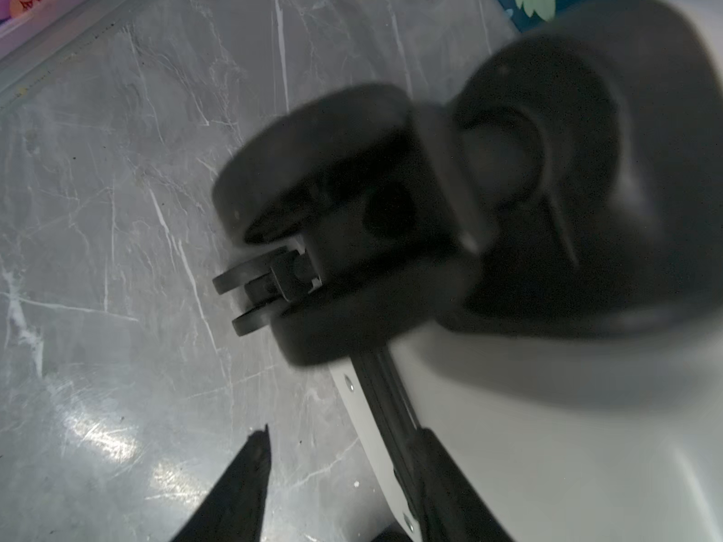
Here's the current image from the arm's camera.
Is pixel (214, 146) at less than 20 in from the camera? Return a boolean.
true

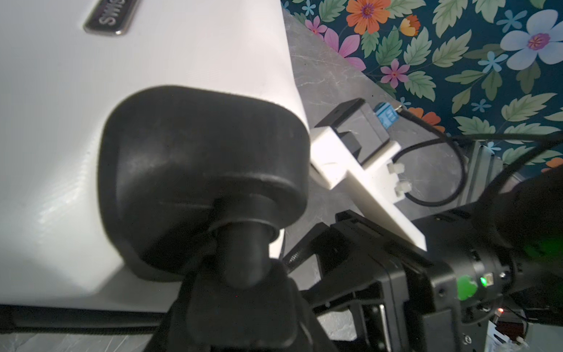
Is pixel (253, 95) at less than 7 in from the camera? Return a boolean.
true

